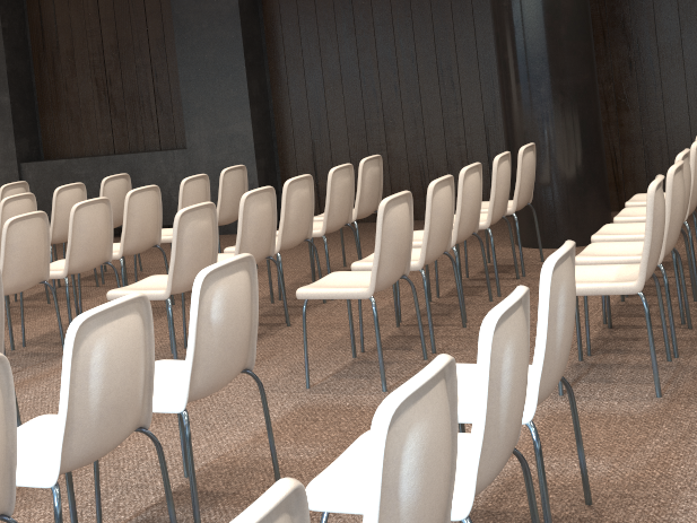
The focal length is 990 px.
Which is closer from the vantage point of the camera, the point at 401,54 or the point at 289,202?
the point at 289,202

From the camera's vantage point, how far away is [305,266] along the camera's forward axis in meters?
8.30

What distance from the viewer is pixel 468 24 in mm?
9509

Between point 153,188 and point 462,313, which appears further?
point 153,188

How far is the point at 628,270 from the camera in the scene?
15.1ft

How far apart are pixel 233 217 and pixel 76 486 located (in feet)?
13.8

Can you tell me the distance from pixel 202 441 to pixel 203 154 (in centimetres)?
657

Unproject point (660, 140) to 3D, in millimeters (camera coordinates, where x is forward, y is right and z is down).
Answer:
(8999, 2863, -1102)

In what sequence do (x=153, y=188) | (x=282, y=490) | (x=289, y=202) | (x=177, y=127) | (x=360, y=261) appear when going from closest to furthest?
(x=282, y=490) < (x=360, y=261) < (x=289, y=202) < (x=153, y=188) < (x=177, y=127)

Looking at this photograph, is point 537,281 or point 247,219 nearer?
point 247,219

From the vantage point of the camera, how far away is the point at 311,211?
6651mm

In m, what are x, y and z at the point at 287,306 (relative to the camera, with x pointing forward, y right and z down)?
(6.84, -0.41, 0.30)

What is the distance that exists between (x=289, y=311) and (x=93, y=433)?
381 centimetres

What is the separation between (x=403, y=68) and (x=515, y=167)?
8.00ft

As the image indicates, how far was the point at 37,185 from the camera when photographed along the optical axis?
11736 mm

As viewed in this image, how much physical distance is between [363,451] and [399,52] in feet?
24.9

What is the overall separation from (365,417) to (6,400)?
7.03 ft

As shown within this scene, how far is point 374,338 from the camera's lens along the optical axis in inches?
227

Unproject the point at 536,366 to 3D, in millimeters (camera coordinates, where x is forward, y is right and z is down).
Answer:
(2873, 530, 291)

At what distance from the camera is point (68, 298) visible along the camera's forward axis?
632 centimetres

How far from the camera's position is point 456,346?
5408 millimetres

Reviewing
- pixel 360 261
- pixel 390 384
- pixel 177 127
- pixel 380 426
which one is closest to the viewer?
pixel 380 426

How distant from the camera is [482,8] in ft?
30.9
